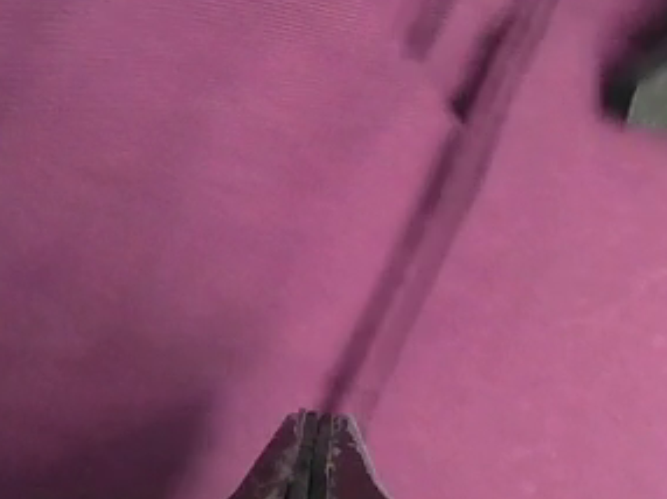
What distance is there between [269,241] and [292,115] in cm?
2.1

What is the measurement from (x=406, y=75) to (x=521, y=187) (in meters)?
0.058

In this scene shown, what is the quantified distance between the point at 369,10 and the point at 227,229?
0.149ft

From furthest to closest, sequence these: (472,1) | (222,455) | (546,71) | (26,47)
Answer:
(546,71) > (472,1) > (222,455) > (26,47)

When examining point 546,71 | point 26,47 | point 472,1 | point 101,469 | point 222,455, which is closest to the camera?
point 26,47

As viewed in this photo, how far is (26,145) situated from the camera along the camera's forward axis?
0.353 ft

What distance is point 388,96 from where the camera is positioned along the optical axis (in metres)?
0.164

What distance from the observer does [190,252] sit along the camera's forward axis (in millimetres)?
136

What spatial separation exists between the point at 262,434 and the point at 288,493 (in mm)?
57

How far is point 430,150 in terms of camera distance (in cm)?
18.1

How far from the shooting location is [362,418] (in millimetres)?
182

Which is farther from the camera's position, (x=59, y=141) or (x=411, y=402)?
(x=411, y=402)

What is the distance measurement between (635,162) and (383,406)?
0.126 metres

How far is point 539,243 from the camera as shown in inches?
8.92

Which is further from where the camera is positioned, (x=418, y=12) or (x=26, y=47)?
(x=418, y=12)

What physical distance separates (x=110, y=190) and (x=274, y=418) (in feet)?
0.199

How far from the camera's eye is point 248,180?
143 millimetres

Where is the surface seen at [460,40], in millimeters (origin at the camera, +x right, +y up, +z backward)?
(26, 42, -183)

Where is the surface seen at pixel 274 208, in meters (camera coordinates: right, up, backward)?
(-0.010, 0.007, -0.150)

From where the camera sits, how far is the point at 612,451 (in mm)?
264

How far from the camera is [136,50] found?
0.384 feet

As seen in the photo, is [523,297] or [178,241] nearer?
[178,241]

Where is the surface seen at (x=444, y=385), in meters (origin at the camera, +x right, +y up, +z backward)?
(0.025, -0.031, -0.204)
